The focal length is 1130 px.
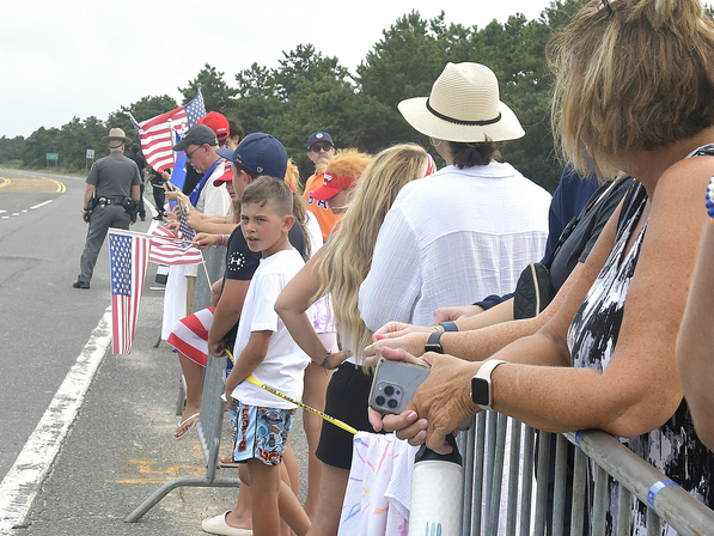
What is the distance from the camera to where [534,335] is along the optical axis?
8.91 ft

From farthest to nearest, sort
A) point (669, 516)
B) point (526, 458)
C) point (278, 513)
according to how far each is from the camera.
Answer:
1. point (278, 513)
2. point (526, 458)
3. point (669, 516)

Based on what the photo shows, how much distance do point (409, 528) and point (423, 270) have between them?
1.08 metres

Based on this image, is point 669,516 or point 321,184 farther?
point 321,184

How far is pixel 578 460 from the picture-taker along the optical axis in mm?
2267

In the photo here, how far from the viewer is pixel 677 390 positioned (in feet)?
6.88

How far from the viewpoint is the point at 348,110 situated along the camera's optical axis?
7032cm

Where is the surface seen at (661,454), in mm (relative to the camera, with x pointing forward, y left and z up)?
(2230, -602, -365)

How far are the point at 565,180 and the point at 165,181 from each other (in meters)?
7.22

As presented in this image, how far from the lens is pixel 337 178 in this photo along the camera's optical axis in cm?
704

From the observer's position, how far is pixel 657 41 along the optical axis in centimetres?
221

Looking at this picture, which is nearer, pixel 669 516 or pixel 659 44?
pixel 669 516

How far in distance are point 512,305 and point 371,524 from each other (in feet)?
2.92

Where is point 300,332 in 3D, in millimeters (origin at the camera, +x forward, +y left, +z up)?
(4806, 232, -265)

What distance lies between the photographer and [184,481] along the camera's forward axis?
587 centimetres

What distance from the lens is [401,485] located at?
3.52 meters

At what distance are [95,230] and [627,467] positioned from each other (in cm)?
1353

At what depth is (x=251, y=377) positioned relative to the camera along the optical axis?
16.4 ft

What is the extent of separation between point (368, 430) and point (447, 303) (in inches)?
19.5

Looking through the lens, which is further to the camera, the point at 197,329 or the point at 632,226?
the point at 197,329

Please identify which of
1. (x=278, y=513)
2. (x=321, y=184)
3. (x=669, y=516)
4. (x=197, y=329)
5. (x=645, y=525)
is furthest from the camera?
(x=321, y=184)

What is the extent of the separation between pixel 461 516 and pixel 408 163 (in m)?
2.01

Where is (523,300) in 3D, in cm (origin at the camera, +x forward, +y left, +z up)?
(301, -45, -9)
